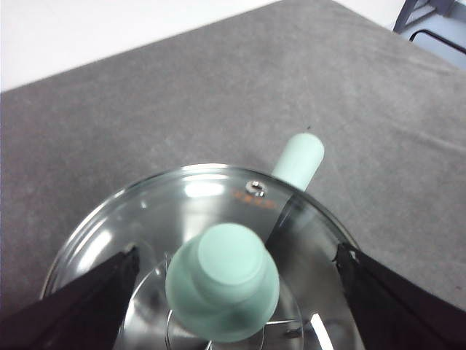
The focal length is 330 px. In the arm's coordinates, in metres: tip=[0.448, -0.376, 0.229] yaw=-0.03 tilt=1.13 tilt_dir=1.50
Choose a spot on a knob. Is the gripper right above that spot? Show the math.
Knob: pixel (222, 281)
Spot straight below the gripper: (240, 261)
Gap right in the image ≈ -0.007 m
Gap up in the image ≈ -0.007 m
Image right, in the arm's axes = (cos(yaw), sin(yaw)) = (cos(-0.03), sin(-0.03)) = (1.000, -0.030)
Image up, in the arm's axes = (-sin(yaw), cos(yaw)) = (0.030, 1.000)
Move = gap right × image right + gap up × image up = -0.007 × (1.000, -0.030) + (-0.007) × (0.030, 1.000) = (-0.007, -0.007) m
Goal = tip + move = (0.448, -0.376) + (-0.007, -0.007) = (0.441, -0.383) m
Length of the move = √((-0.007)² + (-0.007)²) = 0.010 m
Lined up (within 0.02 m)? 0.010 < 0.02, so yes
